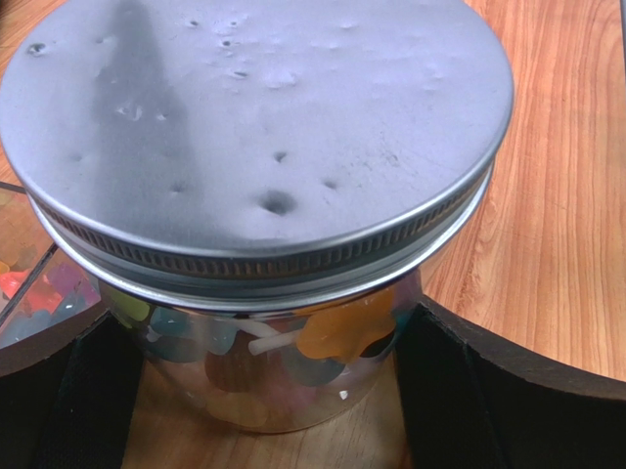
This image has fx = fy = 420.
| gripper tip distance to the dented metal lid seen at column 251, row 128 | 10 cm |
